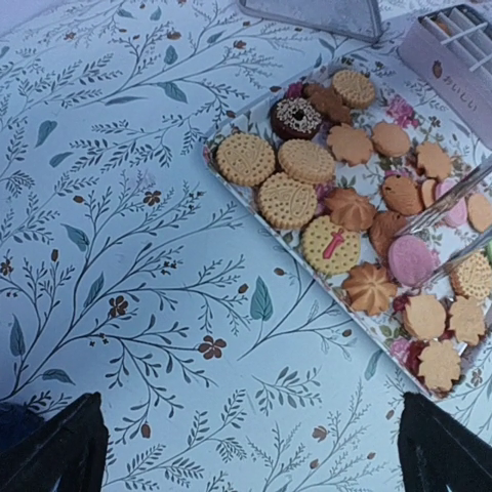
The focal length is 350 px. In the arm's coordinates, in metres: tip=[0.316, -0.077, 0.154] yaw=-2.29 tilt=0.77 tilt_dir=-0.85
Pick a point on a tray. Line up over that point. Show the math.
Tray: pixel (401, 92)
Going straight down, the gripper lands at: (227, 379)
Gap right in the picture ≈ 0.189 m
Gap up in the picture ≈ 0.289 m
Picture right, in the arm's axes = (cos(yaw), sin(yaw)) = (cos(-2.29), sin(-2.29)) = (-0.659, -0.752)
Picture up, in the arm's axes = (-sin(yaw), cos(yaw)) = (0.752, -0.659)
Move = gap right × picture right + gap up × picture up = 0.189 × (-0.659, -0.752) + 0.289 × (0.752, -0.659) = (0.093, -0.333) m
New position = tip + move = (0.316, -0.077) + (0.093, -0.333) = (0.409, -0.410) m
Length of the move = √(0.093² + (-0.333)²) = 0.346 m
Already lined up (within 0.02 m)? 0.346 ≥ 0.02, so no
